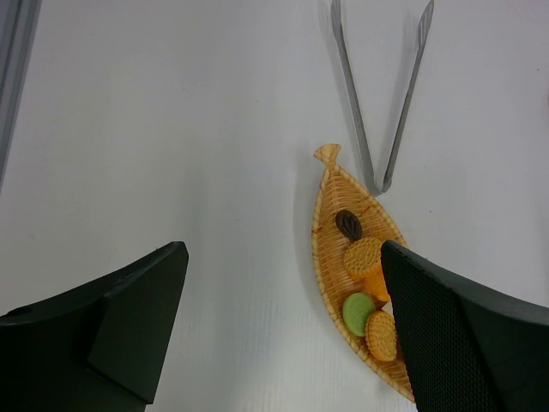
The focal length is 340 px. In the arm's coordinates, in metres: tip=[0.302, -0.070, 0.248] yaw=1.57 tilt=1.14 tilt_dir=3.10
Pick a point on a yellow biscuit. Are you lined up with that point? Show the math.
Yellow biscuit: at (380, 332)
Spot straight below the gripper: (266, 280)
Offset right in the picture ≈ 0.114 m
Offset up in the picture ≈ -0.053 m
Picture right, in the arm's axes = (cos(yaw), sin(yaw)) = (cos(1.57), sin(1.57)) = (0.001, 1.000)
Picture up, in the arm's axes = (-sin(yaw), cos(yaw)) = (-1.000, 0.001)
Move = offset right × picture right + offset up × picture up = 0.114 × (0.001, 1.000) + (-0.053) × (-1.000, 0.001) = (0.053, 0.114) m
Target = tip + move = (0.302, -0.070) + (0.053, 0.114) = (0.355, 0.044) m
Length of the move = √(0.053² + 0.114²) = 0.126 m
Lined up (within 0.02 m)? 0.126 ≥ 0.02, so no
